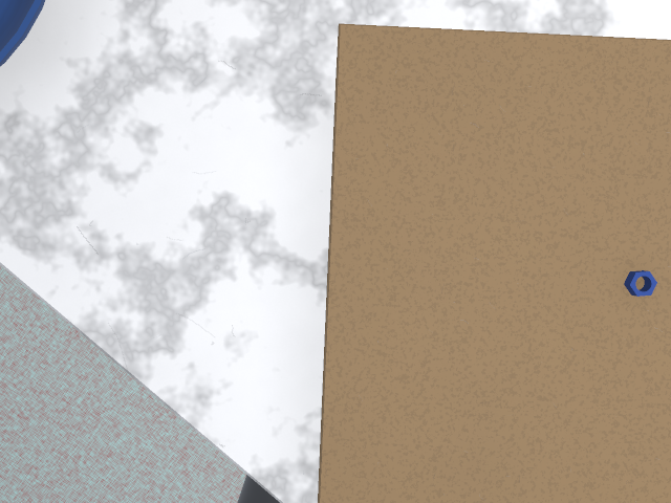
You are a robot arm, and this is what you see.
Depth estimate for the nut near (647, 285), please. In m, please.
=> 0.231m.
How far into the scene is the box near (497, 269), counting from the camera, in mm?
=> Approximately 233mm.
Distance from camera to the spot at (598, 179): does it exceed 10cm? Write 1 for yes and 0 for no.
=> 1
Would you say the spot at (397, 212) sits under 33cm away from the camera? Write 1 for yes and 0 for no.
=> 1
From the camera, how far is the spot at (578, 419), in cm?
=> 23.6cm or so.
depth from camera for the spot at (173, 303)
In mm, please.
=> About 316mm.
